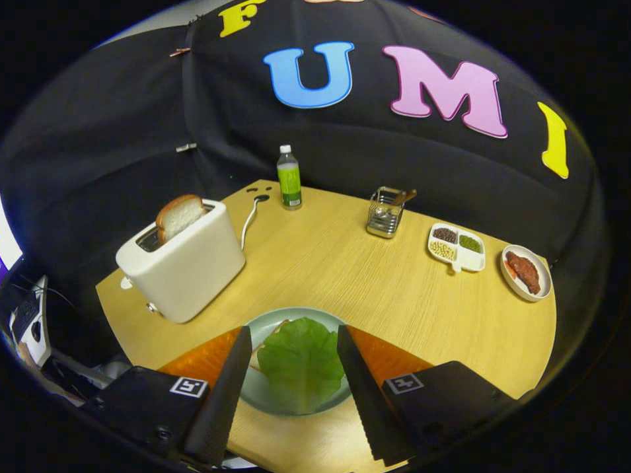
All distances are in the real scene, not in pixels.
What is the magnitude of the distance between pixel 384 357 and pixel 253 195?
29.74 inches

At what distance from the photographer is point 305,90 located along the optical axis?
0.543 meters

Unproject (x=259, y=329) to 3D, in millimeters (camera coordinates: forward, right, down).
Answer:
(294, -82, 164)

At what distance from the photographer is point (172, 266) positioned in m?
0.272

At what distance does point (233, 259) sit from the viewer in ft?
1.311

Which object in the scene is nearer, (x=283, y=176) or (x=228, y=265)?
(x=228, y=265)

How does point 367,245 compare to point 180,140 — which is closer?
point 367,245

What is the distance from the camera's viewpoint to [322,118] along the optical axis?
0.597 meters

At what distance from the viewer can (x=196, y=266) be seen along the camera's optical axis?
31.6cm

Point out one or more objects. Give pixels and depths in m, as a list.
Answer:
- plate (264, 326): 0.300 m
- toaster (184, 267): 0.292 m

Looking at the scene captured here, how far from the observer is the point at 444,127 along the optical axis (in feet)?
1.441

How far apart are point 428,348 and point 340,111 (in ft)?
2.315

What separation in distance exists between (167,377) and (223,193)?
1.084 meters

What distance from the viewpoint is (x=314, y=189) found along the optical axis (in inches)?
30.13

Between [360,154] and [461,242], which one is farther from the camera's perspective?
[360,154]

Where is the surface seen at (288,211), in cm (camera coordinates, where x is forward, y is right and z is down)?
(64.4, -8.0, -8.6)

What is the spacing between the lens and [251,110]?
2.209 feet

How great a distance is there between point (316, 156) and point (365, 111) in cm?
25.1
